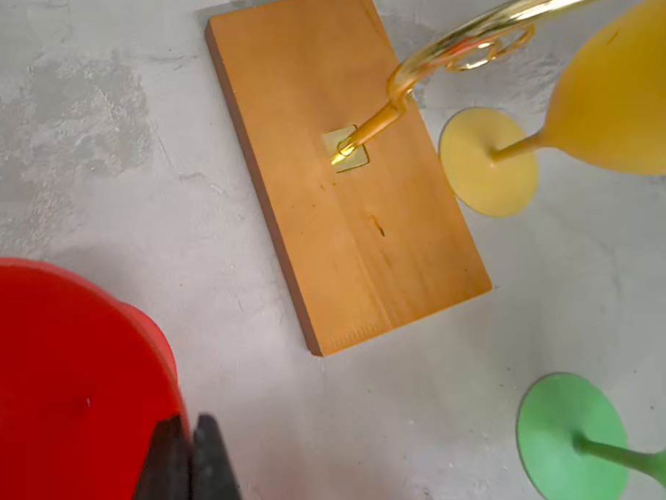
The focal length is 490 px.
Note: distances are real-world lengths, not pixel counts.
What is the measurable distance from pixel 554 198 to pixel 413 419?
183 mm

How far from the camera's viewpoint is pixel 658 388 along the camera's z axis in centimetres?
42.0

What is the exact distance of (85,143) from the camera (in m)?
0.279

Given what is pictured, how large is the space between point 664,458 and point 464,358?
0.094m

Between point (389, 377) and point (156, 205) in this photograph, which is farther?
point (389, 377)

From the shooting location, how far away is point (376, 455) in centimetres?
33.4

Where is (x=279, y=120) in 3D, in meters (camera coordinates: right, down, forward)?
(-0.035, -0.078, 0.312)

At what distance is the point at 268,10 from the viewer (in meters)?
0.317

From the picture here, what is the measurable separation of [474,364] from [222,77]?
23.8cm

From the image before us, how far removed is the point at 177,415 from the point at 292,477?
23.9cm

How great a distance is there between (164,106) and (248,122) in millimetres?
59

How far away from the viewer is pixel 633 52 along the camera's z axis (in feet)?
0.803

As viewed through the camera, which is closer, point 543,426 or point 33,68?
point 33,68

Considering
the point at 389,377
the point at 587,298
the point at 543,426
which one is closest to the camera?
the point at 389,377

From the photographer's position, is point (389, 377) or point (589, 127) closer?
point (589, 127)

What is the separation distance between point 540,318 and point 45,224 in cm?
33.1

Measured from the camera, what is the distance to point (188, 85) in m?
0.310

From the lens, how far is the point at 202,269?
0.302 meters

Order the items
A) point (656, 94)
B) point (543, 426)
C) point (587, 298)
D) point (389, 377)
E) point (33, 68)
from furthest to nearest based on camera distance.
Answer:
point (587, 298) → point (543, 426) → point (389, 377) → point (33, 68) → point (656, 94)

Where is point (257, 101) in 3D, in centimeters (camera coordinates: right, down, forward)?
(-4.9, -8.9, 30.7)

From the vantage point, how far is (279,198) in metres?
0.306

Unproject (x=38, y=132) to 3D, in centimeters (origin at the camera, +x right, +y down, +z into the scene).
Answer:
(-18.4, -6.7, 26.7)

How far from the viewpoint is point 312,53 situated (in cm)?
32.6
